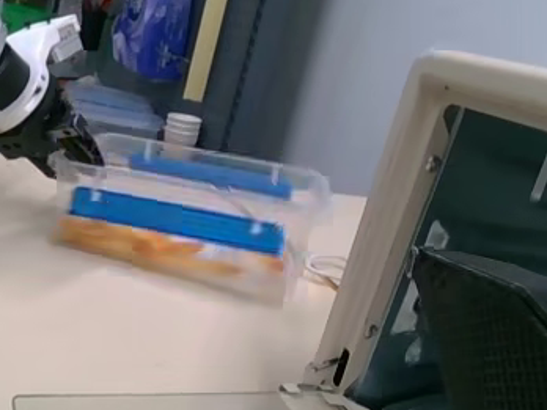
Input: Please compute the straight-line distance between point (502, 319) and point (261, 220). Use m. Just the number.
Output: 0.391
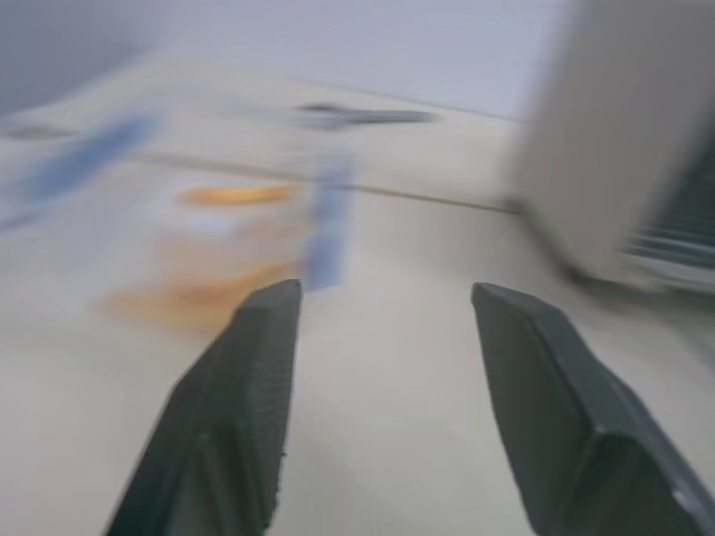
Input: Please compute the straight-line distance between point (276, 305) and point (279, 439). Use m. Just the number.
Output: 0.023
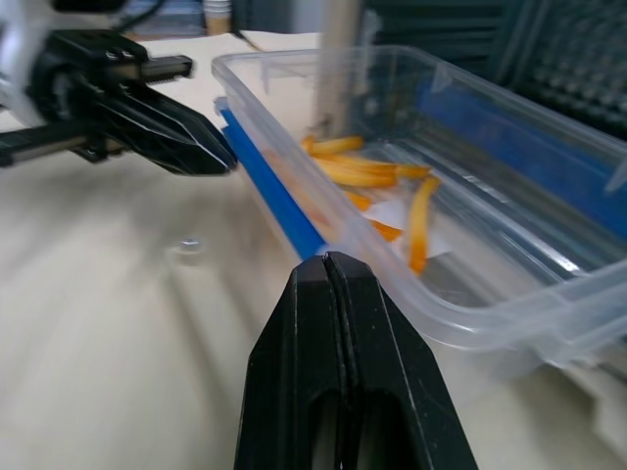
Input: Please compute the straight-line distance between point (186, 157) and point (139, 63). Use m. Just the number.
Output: 0.058
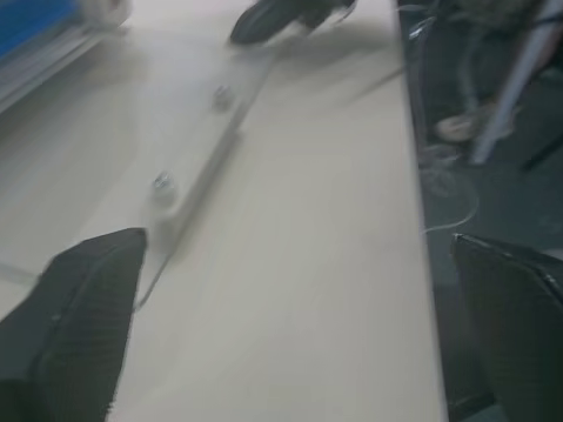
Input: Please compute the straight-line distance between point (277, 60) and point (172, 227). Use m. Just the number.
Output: 0.225
